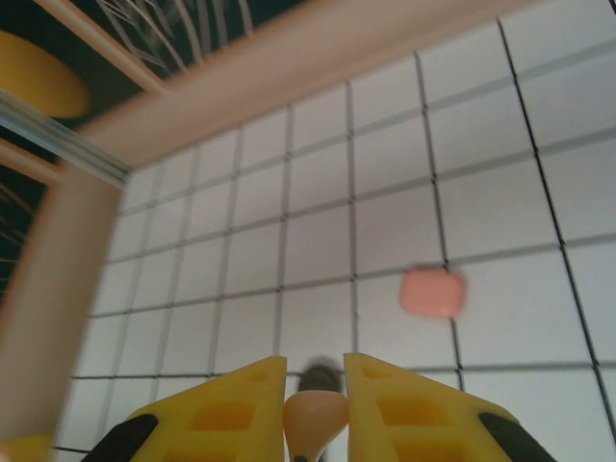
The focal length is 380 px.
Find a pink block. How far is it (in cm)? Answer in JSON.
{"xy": [432, 293], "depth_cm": 35.3}
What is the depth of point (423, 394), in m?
0.070
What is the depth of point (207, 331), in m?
0.508
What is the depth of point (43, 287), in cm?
66.5
